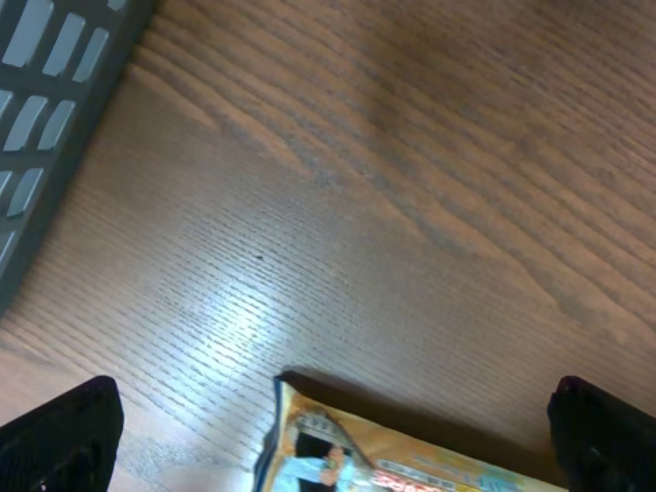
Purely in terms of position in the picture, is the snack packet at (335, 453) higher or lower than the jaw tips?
Lower.

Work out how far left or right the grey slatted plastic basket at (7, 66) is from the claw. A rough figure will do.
11 cm left.

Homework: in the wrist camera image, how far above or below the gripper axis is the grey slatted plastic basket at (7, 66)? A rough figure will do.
6 cm up.

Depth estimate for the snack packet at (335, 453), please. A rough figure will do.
Approximately 24 cm.

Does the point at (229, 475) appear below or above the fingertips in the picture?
Below.

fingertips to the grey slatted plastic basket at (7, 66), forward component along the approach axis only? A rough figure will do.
Approximately 10 cm.

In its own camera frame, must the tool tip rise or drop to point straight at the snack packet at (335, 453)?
Down.

